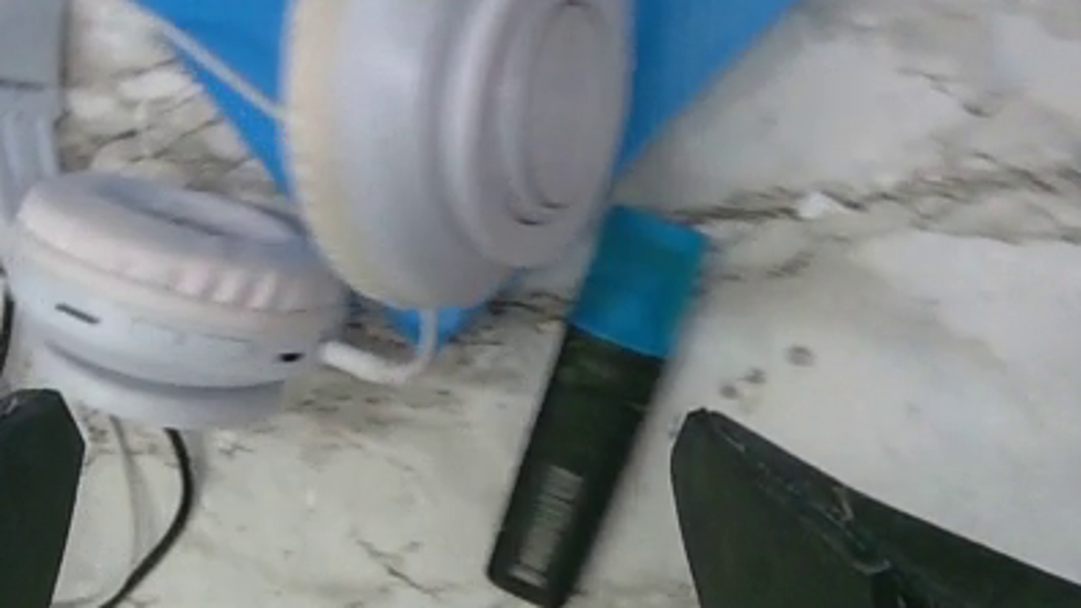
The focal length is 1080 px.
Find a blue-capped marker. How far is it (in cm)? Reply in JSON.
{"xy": [628, 316], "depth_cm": 26.7}
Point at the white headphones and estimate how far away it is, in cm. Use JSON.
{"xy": [458, 17], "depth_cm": 19.6}
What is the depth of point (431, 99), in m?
0.196
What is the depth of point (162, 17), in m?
0.317
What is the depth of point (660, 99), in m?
0.255
